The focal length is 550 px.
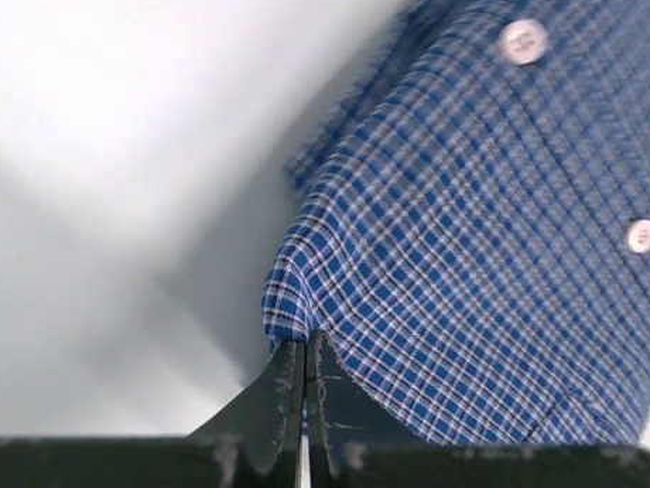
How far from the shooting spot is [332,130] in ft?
0.618

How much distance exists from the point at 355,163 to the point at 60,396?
112mm

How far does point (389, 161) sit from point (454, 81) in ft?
0.129

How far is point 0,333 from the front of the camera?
13.3cm

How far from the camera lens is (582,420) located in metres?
0.229

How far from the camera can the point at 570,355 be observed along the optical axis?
23.0cm

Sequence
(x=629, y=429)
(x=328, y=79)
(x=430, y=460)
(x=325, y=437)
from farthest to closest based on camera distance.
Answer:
(x=629, y=429) > (x=328, y=79) > (x=325, y=437) > (x=430, y=460)

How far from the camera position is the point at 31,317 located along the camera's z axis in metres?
0.137

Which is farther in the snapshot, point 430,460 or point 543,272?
point 543,272

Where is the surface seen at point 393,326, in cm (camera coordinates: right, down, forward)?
(2.4, 2.8, 18.9)

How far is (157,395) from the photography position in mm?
159

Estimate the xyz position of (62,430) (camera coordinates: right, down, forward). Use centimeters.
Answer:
(-7.2, 5.1, 14.4)

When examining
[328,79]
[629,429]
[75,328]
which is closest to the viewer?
[75,328]

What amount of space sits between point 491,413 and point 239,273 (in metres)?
0.112

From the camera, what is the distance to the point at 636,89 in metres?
0.237

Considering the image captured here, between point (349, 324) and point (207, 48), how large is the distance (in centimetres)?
9.4

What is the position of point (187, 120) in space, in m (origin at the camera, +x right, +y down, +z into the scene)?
(-0.039, -0.035, 0.157)

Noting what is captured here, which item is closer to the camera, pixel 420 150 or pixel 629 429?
pixel 420 150

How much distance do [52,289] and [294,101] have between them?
9.2 centimetres

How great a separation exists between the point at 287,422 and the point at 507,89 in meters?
0.165

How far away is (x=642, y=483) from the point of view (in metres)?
0.032

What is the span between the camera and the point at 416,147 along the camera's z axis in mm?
190

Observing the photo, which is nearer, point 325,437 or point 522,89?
point 325,437
